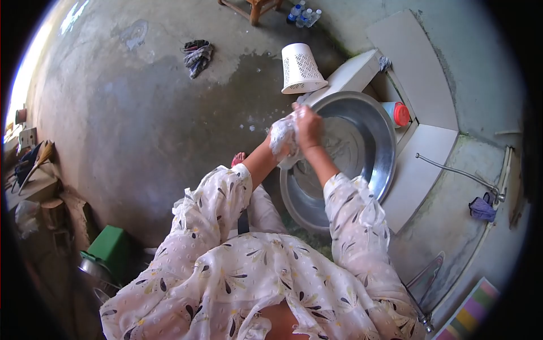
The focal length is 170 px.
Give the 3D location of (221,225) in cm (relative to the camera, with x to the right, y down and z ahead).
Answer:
(-9.3, 12.6, 31.0)

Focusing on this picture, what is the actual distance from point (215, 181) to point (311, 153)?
226mm

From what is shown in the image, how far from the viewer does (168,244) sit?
210 millimetres

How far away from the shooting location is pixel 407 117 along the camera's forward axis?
85.6 cm

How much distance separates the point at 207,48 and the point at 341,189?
1.142m

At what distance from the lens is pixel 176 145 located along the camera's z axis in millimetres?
1110

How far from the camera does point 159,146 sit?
107.9cm

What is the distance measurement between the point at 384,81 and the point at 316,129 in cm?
93.5

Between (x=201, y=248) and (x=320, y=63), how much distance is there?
1.344 m

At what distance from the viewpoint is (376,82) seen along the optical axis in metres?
0.941

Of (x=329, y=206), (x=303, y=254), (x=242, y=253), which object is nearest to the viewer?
(x=242, y=253)

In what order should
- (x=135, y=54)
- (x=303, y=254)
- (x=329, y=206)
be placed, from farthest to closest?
(x=135, y=54) → (x=329, y=206) → (x=303, y=254)

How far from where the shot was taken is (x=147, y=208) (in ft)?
4.025

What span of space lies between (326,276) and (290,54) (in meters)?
1.069

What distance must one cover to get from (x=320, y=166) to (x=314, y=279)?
0.255 metres

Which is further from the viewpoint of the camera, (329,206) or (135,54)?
(135,54)

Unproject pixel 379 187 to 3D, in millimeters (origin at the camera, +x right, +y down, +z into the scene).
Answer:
(613, 153, 831)

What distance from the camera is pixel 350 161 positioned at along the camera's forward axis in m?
0.896

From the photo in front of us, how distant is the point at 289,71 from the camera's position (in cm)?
93.9

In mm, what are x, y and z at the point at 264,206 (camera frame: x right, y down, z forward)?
(-24, 213, 771)

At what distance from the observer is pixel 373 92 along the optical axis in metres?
1.014

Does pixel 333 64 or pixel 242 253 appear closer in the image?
pixel 242 253

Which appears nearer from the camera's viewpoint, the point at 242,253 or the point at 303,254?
the point at 242,253
